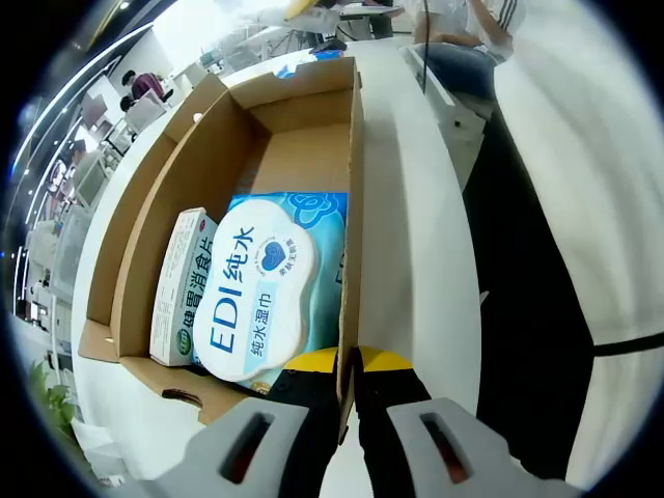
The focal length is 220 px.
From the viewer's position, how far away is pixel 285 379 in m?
0.074

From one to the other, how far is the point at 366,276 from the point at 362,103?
24.8cm

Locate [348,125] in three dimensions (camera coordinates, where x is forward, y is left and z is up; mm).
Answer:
(237, -5, 155)

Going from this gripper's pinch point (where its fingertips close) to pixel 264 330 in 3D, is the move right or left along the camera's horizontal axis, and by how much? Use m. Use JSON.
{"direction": "left", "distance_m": 0.038}

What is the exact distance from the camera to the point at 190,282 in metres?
0.127

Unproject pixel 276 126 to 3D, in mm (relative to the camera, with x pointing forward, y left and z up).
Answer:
(242, 87, 163)

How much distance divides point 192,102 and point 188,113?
2.2cm

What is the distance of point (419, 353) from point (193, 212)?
20.1 centimetres

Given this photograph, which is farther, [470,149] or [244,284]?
[470,149]

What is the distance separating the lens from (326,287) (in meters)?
0.115

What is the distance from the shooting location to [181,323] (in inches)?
4.54

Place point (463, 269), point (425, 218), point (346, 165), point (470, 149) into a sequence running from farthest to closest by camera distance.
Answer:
point (470, 149) > point (346, 165) > point (425, 218) > point (463, 269)

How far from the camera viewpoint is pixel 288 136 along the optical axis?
24.8 cm

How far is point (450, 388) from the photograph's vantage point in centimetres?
12.8

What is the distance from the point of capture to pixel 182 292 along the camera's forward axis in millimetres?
119

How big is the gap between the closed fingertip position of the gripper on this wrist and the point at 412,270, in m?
0.080

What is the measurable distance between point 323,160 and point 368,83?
20.4 cm

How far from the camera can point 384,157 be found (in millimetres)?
214

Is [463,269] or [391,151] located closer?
[463,269]

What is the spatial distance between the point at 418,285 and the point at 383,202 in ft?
0.264

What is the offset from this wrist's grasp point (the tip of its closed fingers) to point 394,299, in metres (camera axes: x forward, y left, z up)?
(0.037, -0.041, 0.015)

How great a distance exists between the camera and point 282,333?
10.1 cm

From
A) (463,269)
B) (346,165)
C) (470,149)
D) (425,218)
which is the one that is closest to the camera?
(463,269)

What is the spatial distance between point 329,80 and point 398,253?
19.3cm

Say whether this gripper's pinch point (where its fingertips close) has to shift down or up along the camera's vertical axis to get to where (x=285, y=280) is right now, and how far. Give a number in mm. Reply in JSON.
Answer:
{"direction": "up", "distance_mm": 36}

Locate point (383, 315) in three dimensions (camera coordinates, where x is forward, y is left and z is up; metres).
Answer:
(0.159, -0.030, -0.048)

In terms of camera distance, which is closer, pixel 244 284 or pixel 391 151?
pixel 244 284
